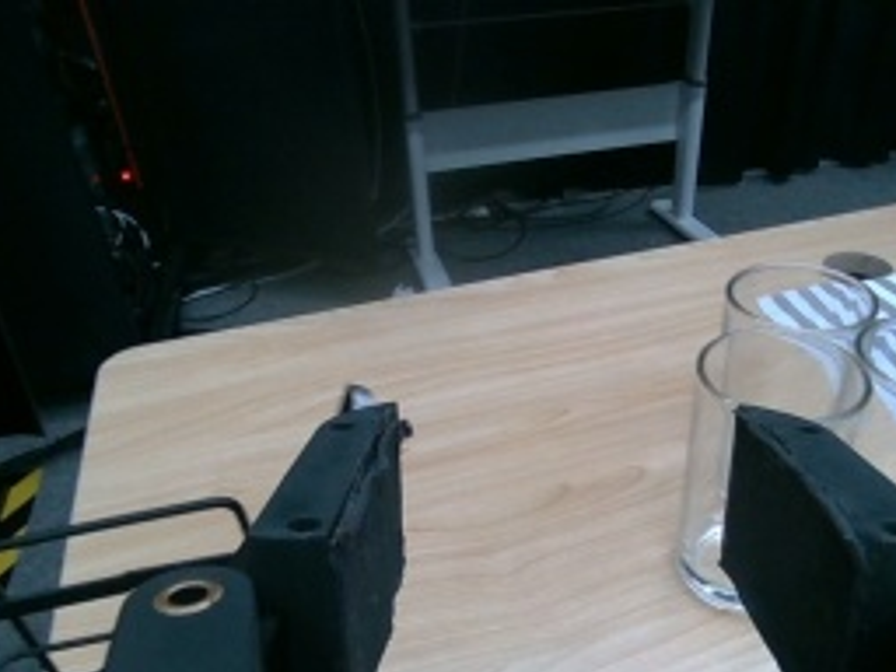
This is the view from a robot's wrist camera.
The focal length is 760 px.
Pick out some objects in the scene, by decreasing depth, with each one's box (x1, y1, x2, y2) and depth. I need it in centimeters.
- white metal stand: [396, 0, 714, 290]; 199.7 cm
- clear drinking glass: [724, 262, 878, 340]; 34.9 cm
- clear drinking glass: [679, 322, 872, 612]; 30.4 cm

